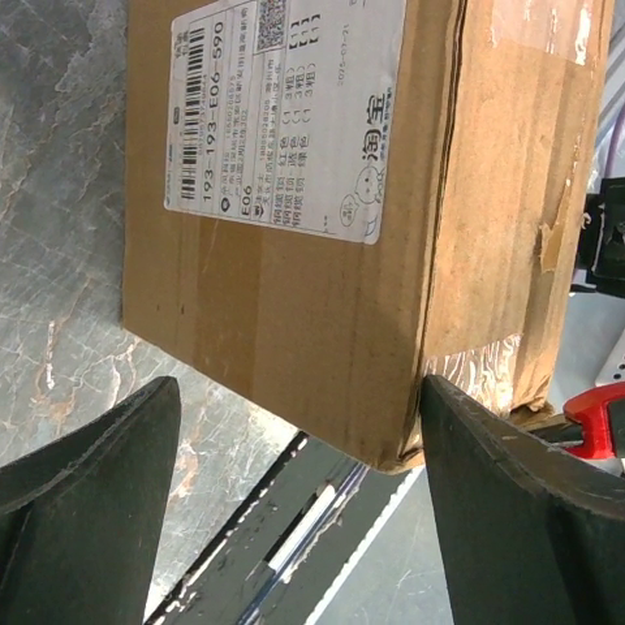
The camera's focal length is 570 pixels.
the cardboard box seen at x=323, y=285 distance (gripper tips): 2.8 cm
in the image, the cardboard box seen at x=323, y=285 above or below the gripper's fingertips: above
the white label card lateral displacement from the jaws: left 0.3 cm
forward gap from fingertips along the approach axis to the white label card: 7.9 cm
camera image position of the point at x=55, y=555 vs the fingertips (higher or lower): lower
